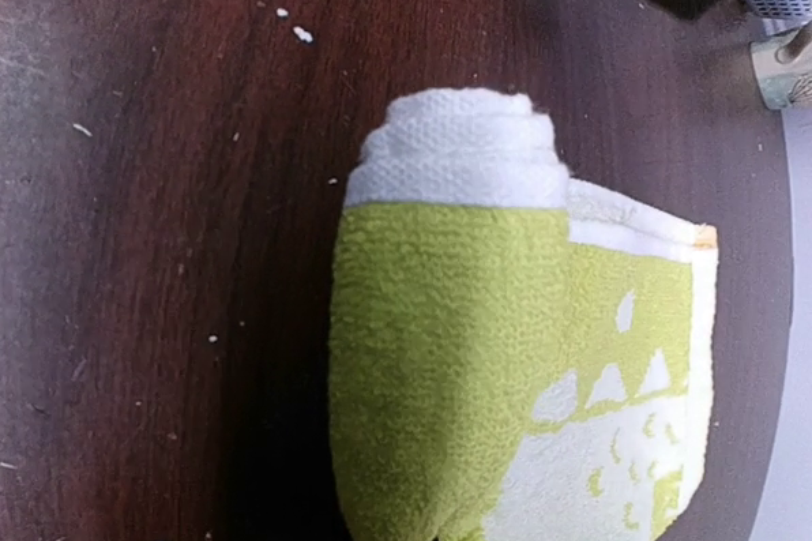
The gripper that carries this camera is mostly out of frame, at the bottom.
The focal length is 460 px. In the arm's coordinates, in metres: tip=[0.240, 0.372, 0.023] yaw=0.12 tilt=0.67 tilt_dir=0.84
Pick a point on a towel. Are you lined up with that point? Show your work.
Towel: pixel (522, 311)
Where the gripper would land if it went straight down: (364, 518)
Error right in the picture ≈ 0.001 m
Error up in the picture ≈ 0.051 m
Picture right, in the arm's axes = (cos(yaw), sin(yaw)) = (cos(0.12), sin(0.12)) = (0.993, 0.120)
Picture up, in the arm's axes = (-sin(yaw), cos(yaw)) = (-0.120, 0.993)
Move = error right × picture right + error up × picture up = 0.001 × (0.993, 0.120) + 0.051 × (-0.120, 0.993) = (-0.005, 0.051) m
Target = tip + move = (0.240, 0.372) + (-0.005, 0.051) = (0.235, 0.423) m
Length of the move = √((-0.005)² + 0.051²) = 0.051 m
Lined up (within 0.02 m)? 0.051 ≥ 0.02, so no
